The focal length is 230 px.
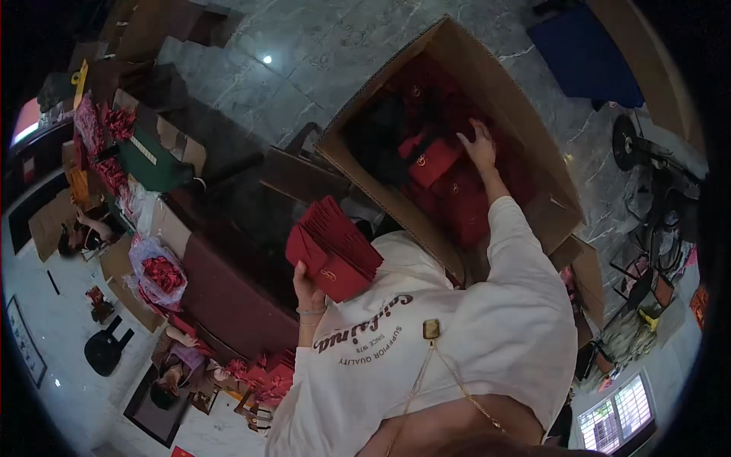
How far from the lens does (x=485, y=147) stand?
1.588 feet

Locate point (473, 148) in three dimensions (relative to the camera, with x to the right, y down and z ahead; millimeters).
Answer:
(280, -206, 493)

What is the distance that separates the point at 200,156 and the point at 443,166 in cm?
92.8

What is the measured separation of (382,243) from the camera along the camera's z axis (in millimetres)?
515

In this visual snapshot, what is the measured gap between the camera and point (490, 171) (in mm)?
483

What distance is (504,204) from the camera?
42.8 cm

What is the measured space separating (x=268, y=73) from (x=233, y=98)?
26.4cm

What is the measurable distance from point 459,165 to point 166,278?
3.746 feet

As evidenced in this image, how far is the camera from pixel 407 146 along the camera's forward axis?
0.59m

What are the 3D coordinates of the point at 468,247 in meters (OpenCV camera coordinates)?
(0.365, 0.049, 0.712)

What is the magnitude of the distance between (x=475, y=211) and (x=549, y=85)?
1104 millimetres

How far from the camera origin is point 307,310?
1.469ft

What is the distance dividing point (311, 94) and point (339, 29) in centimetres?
40.8

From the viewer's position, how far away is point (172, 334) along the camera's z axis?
3.338 ft

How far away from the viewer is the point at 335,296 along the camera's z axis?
42.4 centimetres

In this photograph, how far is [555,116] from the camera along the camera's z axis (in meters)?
0.91

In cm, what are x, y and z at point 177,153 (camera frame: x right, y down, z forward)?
(-81.4, -35.7, 76.7)

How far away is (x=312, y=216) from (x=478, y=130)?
45.9 centimetres
